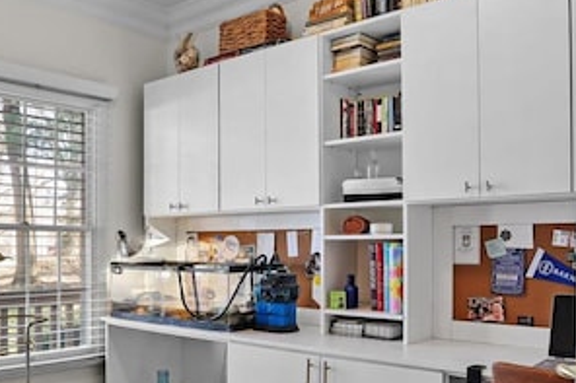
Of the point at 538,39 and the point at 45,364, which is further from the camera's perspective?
the point at 45,364

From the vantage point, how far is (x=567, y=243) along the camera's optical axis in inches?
108

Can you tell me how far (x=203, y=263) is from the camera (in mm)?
3193

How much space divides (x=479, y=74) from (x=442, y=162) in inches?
14.3

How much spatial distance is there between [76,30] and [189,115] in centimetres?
85

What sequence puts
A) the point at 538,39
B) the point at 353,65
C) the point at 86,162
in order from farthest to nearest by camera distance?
the point at 86,162 > the point at 353,65 > the point at 538,39

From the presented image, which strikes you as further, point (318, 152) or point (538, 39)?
point (318, 152)

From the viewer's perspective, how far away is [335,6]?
3198mm

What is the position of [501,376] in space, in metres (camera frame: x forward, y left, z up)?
(2.04, -0.64, -0.57)

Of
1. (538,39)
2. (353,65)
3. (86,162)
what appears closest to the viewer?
(538,39)

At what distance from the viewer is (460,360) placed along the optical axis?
8.10ft

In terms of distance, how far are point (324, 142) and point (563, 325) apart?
128 cm

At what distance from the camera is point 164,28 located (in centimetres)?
423

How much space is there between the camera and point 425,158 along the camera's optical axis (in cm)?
283

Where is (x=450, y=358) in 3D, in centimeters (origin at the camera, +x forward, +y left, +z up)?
(250, -60, -64)

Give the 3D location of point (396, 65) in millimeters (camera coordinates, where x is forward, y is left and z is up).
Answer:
(2983, -456, 548)

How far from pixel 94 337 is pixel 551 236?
8.20 ft

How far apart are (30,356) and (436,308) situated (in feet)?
6.97

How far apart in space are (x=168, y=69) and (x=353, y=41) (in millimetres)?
1565

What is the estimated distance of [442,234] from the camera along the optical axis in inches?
121

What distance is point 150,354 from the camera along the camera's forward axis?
12.7 ft

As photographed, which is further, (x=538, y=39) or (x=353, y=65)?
(x=353, y=65)

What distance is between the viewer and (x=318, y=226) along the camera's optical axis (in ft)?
11.3
